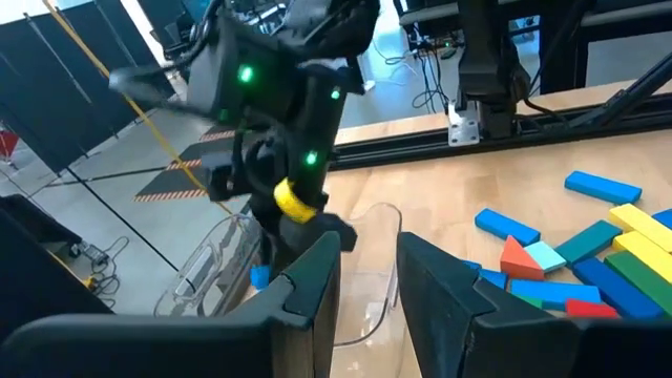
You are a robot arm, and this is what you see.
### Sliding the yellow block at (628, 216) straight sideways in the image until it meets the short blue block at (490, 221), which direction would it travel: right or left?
left

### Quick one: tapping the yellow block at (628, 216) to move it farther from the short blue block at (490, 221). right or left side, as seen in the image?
left

